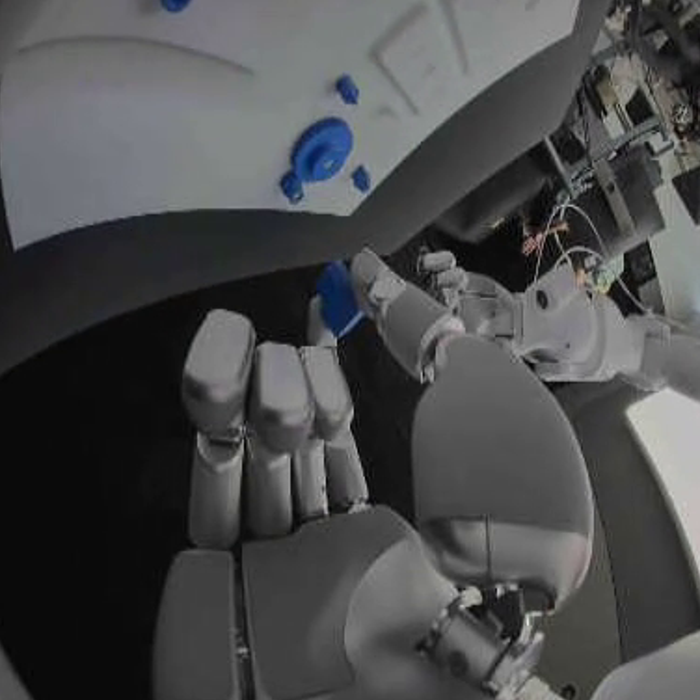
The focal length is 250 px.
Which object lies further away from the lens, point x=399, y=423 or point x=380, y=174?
My answer is point x=399, y=423.
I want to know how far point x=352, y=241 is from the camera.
Somewhere near 21.0 inches.
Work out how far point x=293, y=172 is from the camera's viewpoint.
About 8.6 inches from the camera.
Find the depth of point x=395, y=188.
Point x=395, y=188 sits about 15.9 inches away.
